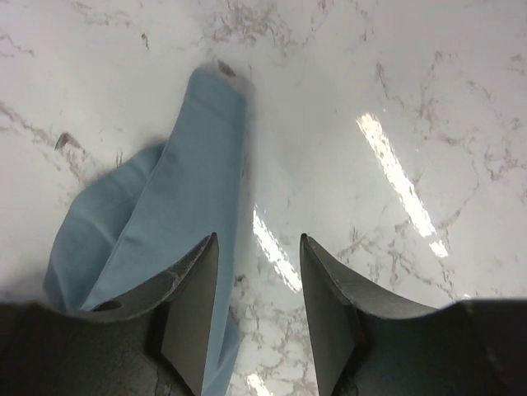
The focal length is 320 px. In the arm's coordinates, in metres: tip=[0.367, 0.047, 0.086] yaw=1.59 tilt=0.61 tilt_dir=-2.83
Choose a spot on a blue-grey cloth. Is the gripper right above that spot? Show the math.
Blue-grey cloth: pixel (146, 212)
Spot straight below the gripper: (280, 198)
Error right in the picture ≈ -0.089 m
Error up in the picture ≈ -0.008 m
Picture right, in the arm's axes = (cos(yaw), sin(yaw)) = (cos(1.59), sin(1.59)) = (-0.019, 1.000)
Picture up, in the arm's axes = (-sin(yaw), cos(yaw)) = (-1.000, -0.019)
Move = error right · picture right + error up · picture up = -0.089 · (-0.019, 1.000) + (-0.008) · (-1.000, -0.019) = (0.010, -0.089) m
Goal = tip + move = (0.367, 0.047) + (0.010, -0.089) = (0.377, -0.042) m
Length of the move = √(0.010² + (-0.089)²) = 0.090 m
Lined up (within 0.02 m)? 0.090 ≥ 0.02, so no
